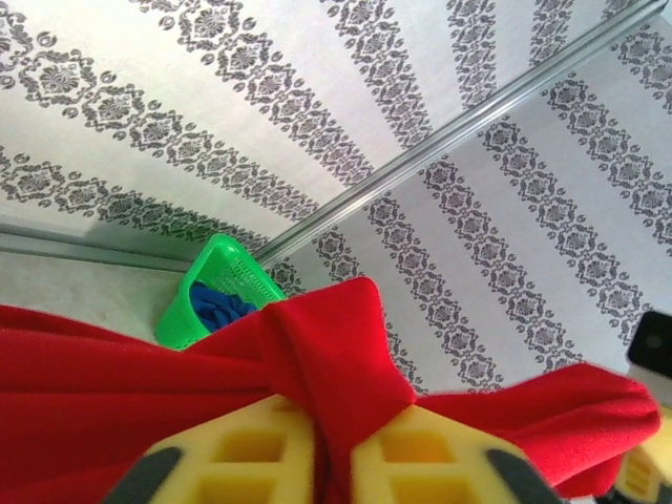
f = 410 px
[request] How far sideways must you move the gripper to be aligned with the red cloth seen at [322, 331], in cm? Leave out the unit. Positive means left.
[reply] 0.2
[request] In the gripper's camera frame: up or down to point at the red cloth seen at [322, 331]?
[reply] up
